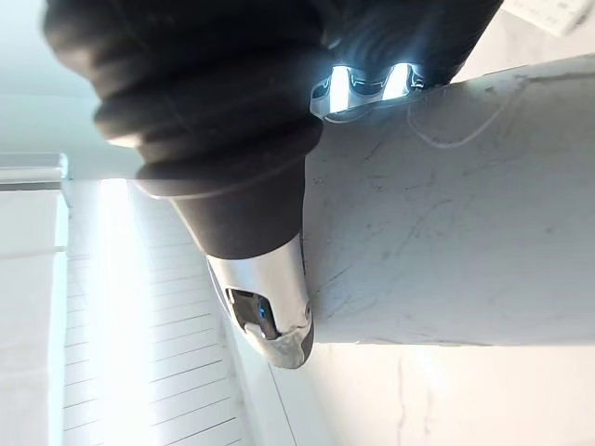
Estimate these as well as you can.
Q1. depth of point column 582, row 241
A1. 71 mm

Q2. Camera-to-point column 546, row 282 range?
A2. 74 mm

Q3. Please give distance of point column 451, row 273 from point column 582, row 241.
A3. 32 mm

Q4. I'd like the distance from the camera to point column 451, row 273.
A4. 80 mm

